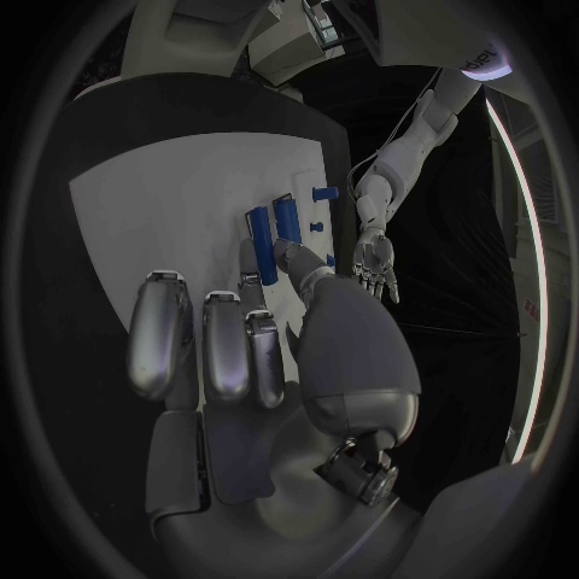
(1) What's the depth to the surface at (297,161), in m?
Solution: 0.225 metres
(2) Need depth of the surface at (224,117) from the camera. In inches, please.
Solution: 4.6 inches
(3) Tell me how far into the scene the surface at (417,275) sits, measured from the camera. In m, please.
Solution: 0.780 metres
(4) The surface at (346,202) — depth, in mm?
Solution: 499 millimetres
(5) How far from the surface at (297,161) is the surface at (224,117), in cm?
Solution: 13.5 centimetres
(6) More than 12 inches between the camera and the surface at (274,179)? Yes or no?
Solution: no
